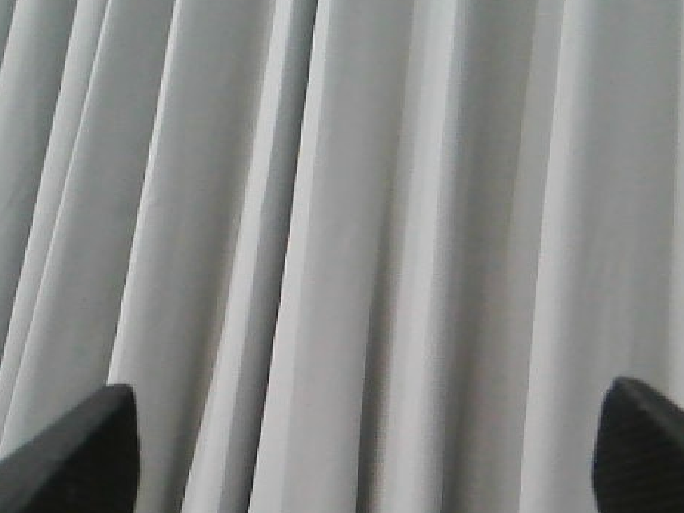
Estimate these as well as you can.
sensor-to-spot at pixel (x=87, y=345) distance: 76.2cm
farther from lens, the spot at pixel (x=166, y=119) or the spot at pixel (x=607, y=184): the spot at pixel (x=166, y=119)
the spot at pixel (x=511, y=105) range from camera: 64.7cm
